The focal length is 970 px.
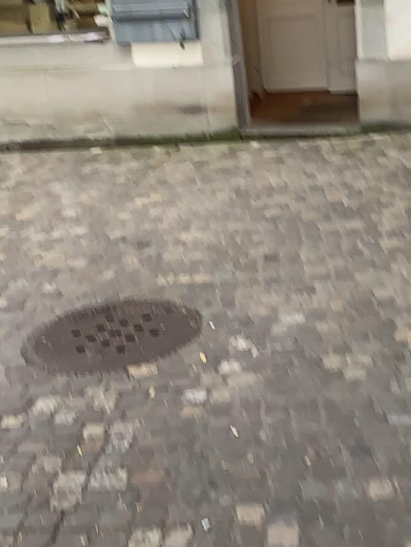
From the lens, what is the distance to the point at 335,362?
3.44 metres

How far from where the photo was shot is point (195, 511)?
107 inches

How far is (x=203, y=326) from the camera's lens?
3.91 meters

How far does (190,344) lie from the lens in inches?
148

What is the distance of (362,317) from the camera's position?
378 cm

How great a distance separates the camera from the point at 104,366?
3.69 m
